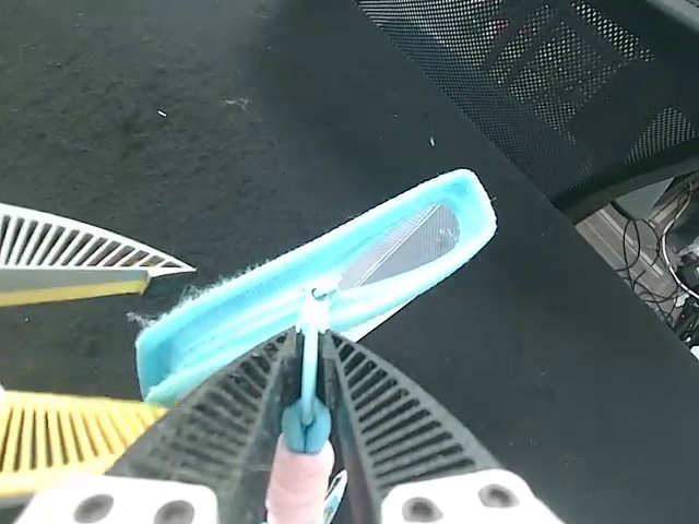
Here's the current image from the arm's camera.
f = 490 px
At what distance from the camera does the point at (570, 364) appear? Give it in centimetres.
40.6 centimetres from the camera.

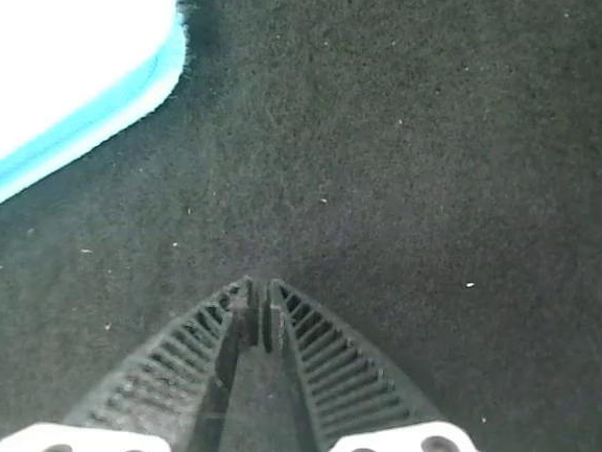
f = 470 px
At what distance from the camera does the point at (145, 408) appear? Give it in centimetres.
8.3 centimetres from the camera.

